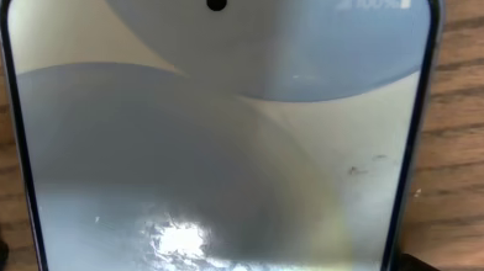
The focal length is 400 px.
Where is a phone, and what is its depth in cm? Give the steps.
Position in the image: (216, 84)
Opposite edges: (20, 157), (413, 157)
Size in the image = 413 - 20 = 393 px
True size ≈ 7.8 cm
Distance = focal length * true size / size in the image = 400 * 7.8 / 393 = 7.9 cm
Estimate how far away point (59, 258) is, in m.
0.09
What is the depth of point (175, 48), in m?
0.07
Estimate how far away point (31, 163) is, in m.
0.08
